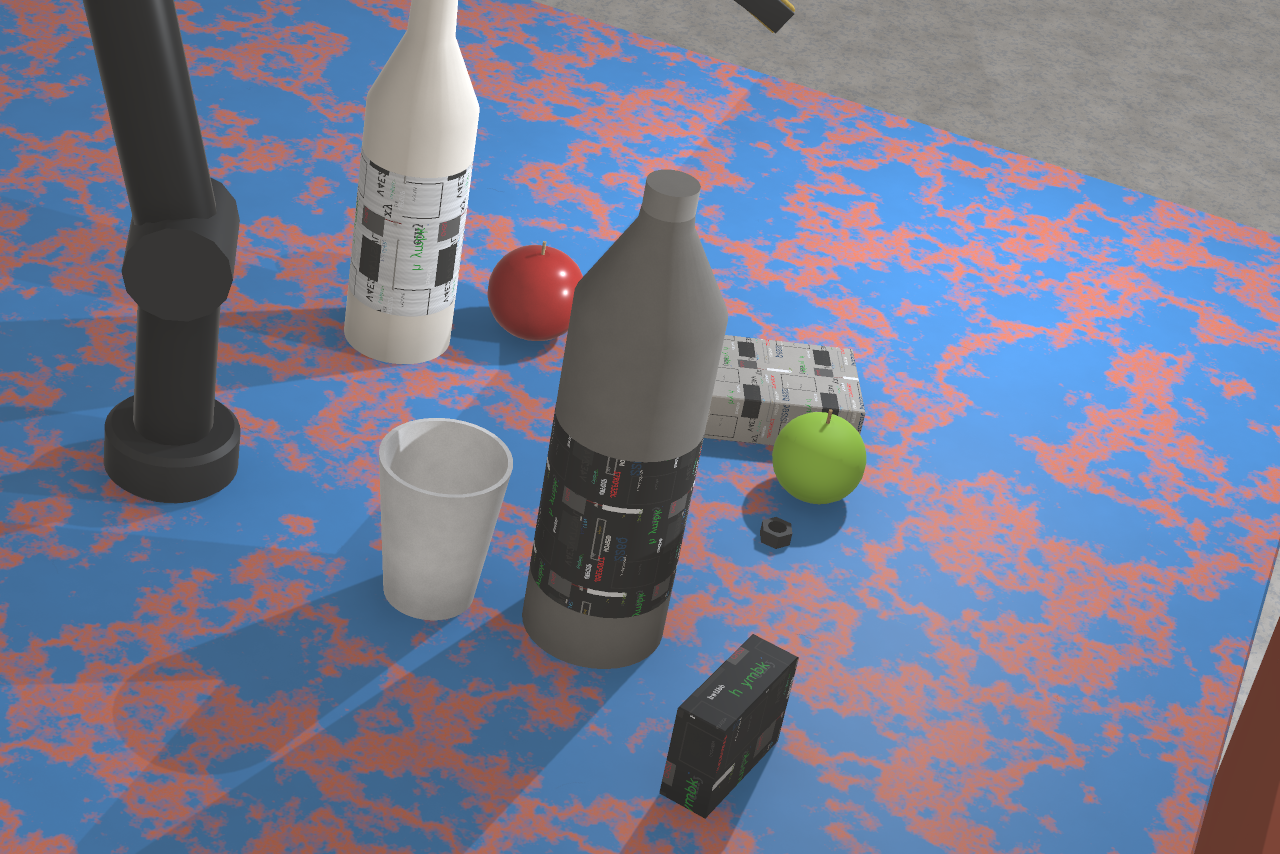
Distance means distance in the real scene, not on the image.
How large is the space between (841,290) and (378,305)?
39.5 centimetres

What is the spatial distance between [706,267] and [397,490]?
0.753 ft

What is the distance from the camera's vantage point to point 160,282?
1.387m

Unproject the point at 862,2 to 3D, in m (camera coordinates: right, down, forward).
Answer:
(0.397, -0.757, 4.173)

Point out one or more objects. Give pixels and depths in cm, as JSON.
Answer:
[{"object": "box", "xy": [728, 725], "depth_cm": 128.5}, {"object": "bottle", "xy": [626, 436], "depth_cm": 131.3}]

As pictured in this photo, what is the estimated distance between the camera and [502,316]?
65.72 inches

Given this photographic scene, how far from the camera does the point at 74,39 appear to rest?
1.970 m

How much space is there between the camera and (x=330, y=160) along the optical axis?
1.868 meters

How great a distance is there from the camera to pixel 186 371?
1439 millimetres

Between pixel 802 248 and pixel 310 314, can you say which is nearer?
pixel 310 314

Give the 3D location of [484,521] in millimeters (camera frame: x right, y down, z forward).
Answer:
(-92, 56, 1383)

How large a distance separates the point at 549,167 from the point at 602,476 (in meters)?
0.633

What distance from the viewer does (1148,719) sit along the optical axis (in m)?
1.451

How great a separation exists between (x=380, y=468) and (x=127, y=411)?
0.209 meters

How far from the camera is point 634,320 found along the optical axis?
1277 mm

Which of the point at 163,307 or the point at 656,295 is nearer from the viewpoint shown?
the point at 656,295

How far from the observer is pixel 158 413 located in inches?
57.30

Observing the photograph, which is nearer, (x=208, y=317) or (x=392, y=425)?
(x=208, y=317)
